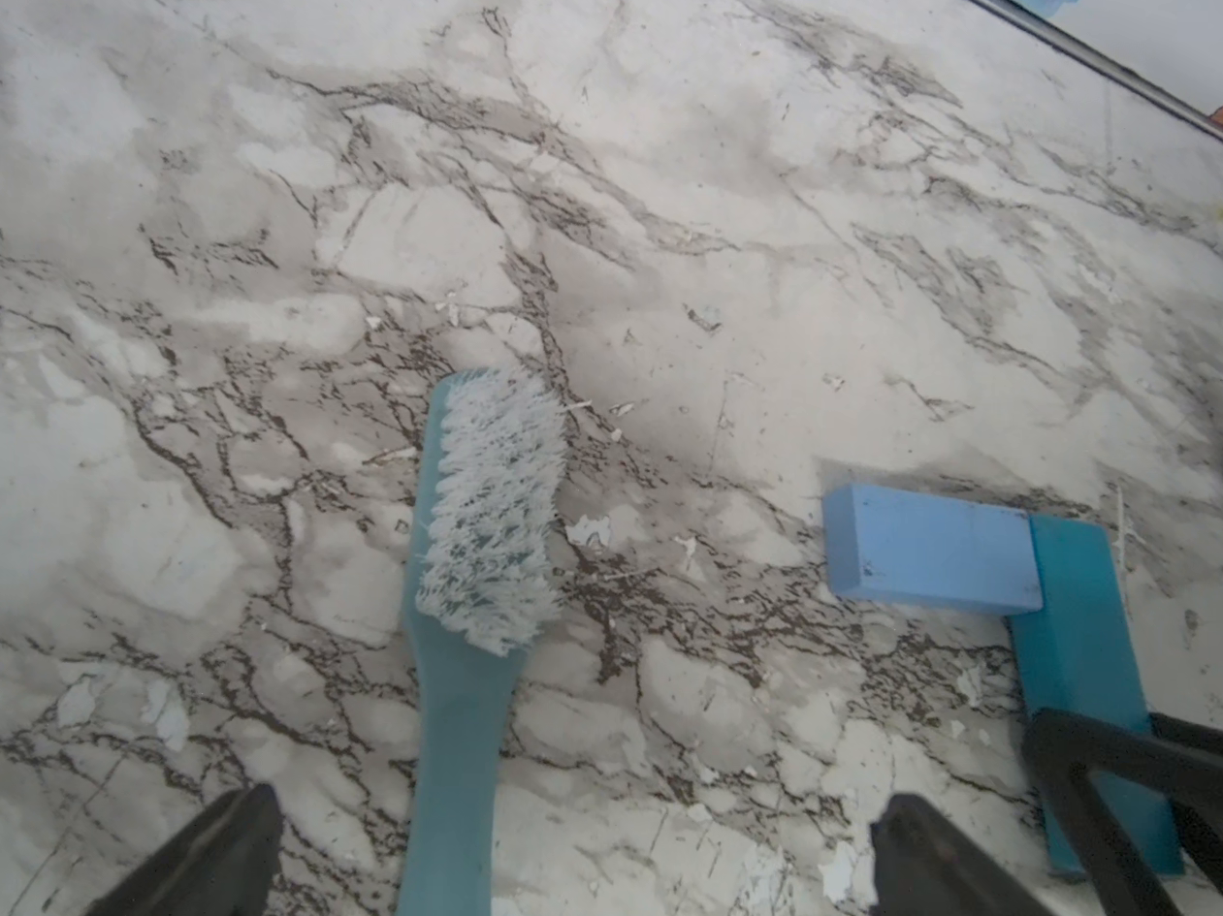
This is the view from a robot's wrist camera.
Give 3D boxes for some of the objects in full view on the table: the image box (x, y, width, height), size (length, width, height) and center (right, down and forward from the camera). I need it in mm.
- light blue rectangular block: [823, 485, 220, 130], [61, 29, 15], [92, 27, 203] mm

